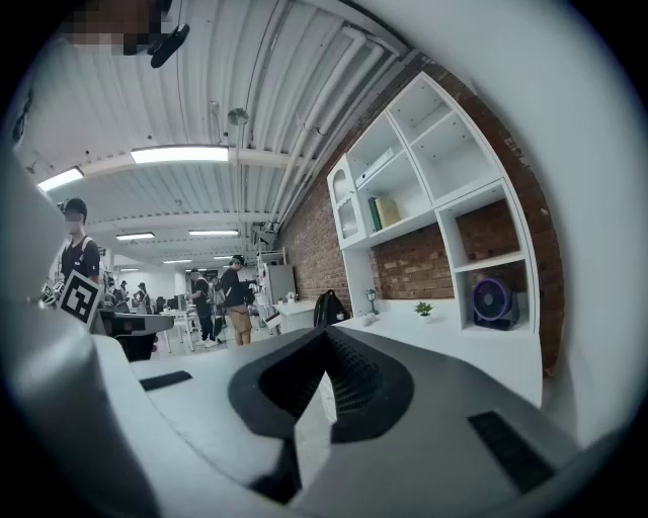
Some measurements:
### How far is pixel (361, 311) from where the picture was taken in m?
1.11m.

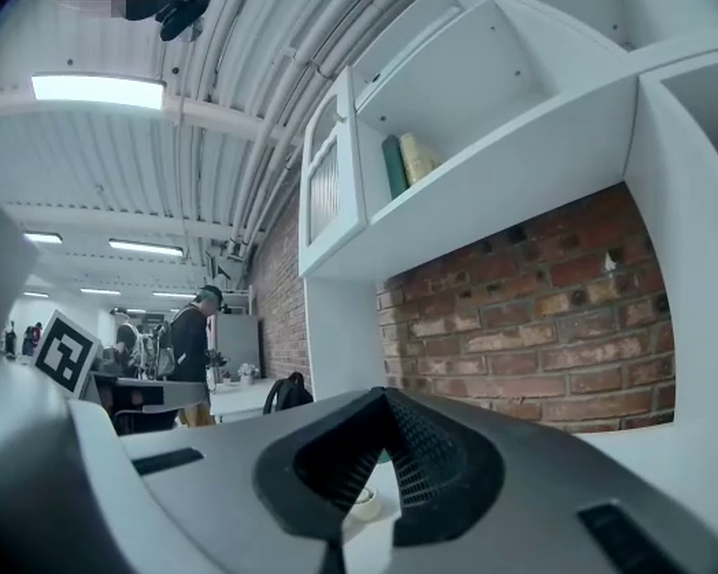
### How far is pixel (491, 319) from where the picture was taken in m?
0.45m.

